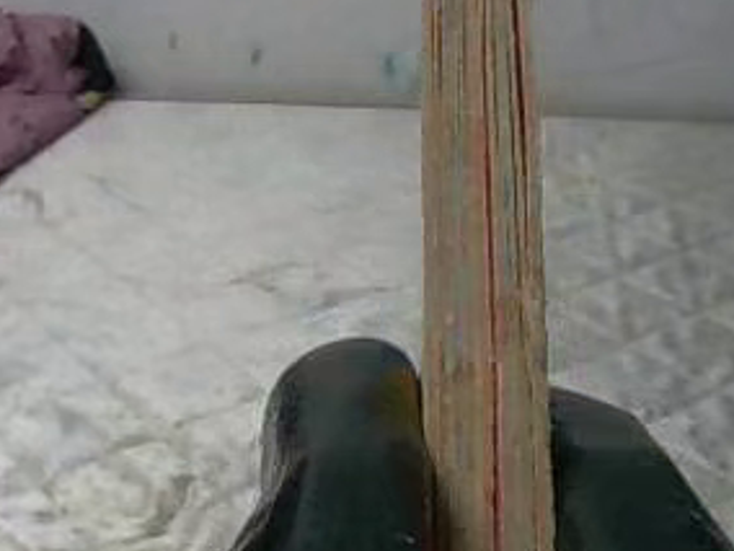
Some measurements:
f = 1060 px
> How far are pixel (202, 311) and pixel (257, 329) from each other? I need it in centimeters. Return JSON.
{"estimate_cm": 6.4}
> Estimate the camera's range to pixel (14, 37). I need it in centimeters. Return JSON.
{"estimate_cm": 144.7}
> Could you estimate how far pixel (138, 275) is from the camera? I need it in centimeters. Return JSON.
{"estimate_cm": 103.1}
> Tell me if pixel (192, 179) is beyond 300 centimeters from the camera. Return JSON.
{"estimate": false}
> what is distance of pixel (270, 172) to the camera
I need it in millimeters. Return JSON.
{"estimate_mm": 1268}
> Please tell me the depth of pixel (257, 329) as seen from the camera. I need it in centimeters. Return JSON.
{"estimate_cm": 92.9}
